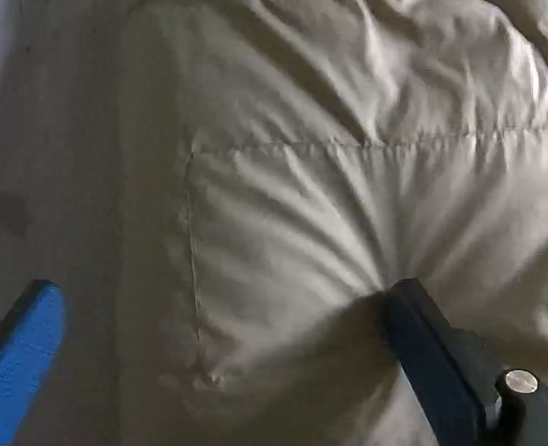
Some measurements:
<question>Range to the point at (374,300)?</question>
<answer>I'd estimate 10.4 cm.</answer>
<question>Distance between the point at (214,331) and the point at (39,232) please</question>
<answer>Estimated: 11.5 cm.</answer>
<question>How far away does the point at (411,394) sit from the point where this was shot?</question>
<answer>The point at (411,394) sits about 10.0 cm away.</answer>
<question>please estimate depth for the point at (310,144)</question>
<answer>The camera is 11.2 cm from the point at (310,144).</answer>
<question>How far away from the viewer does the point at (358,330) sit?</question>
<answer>That's 10.3 cm.</answer>
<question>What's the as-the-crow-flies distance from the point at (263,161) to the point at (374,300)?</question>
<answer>About 4.2 cm, straight-line.</answer>
